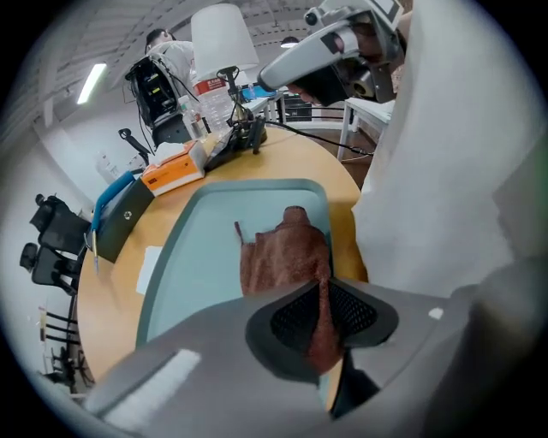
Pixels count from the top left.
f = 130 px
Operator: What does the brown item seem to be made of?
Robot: It seems to be made of soft fabric, like a towel or cloth.
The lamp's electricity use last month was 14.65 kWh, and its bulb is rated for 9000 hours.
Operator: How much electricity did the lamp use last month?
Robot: The lamp used 14.65 kWh last month.
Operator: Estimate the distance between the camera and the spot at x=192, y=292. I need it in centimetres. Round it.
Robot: 13 cm, roughly.
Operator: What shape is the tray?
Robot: Rectangular with rounded corners
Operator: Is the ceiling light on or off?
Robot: On
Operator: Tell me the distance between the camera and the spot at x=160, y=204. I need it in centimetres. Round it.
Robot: Maybe 25 cm.
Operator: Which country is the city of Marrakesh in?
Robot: Marrakesh is in Morocco.
